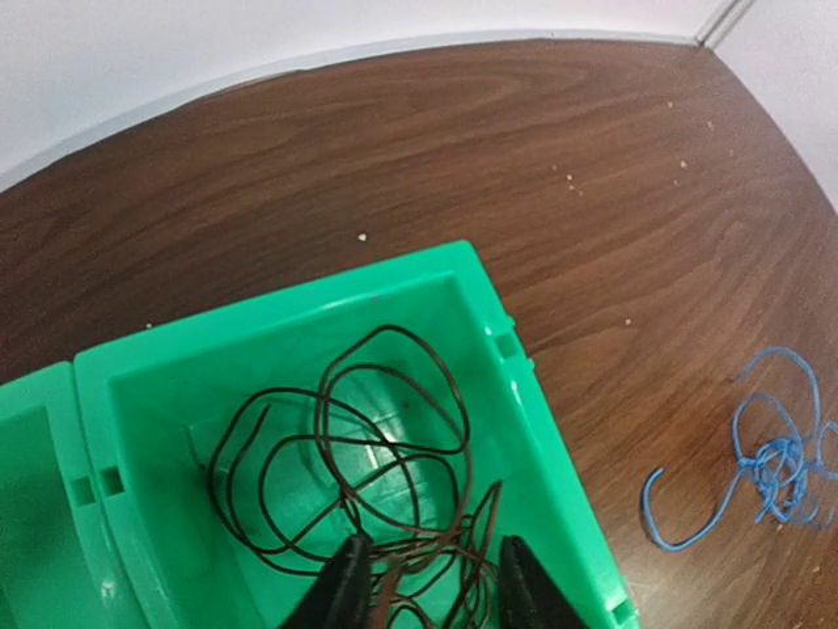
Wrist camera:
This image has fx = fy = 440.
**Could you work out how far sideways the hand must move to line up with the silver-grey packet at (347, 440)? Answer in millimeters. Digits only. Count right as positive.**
not visible

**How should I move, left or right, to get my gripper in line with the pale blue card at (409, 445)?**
pale blue card not found

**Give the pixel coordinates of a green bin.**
(550, 459)

